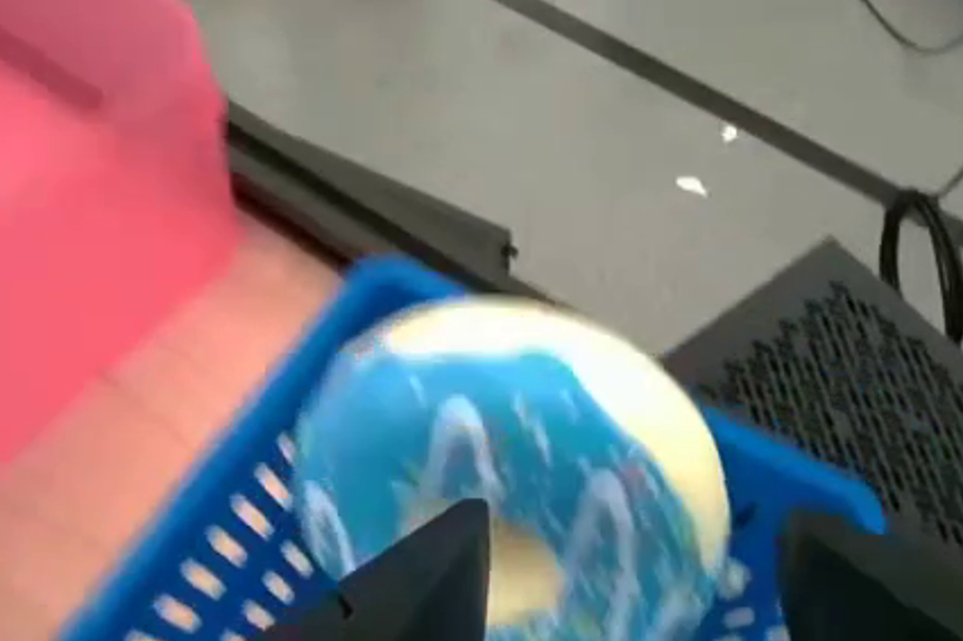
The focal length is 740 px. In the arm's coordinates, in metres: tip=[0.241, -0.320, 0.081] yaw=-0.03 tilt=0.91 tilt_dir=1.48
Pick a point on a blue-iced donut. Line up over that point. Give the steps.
Blue-iced donut: pixel (508, 517)
Spot straight below the gripper: (616, 559)
Error right in the picture ≈ -0.018 m
Error up in the picture ≈ 0.007 m
Picture right, in the arm's axes = (cos(yaw), sin(yaw)) = (cos(-0.03), sin(-0.03)) = (1.000, -0.030)
Picture up, in the arm's axes = (-sin(yaw), cos(yaw)) = (0.030, 1.000)
Move = error right · picture right + error up · picture up = -0.018 · (1.000, -0.030) + 0.007 · (0.030, 1.000) = (-0.018, 0.008) m
Target = tip + move = (0.241, -0.320) + (-0.018, 0.008) = (0.223, -0.312) m
Distance to move = √((-0.018)² + 0.008²) = 0.01970 m
Lined up already (within 0.02 m)? 0.01970 < 0.02, so yes
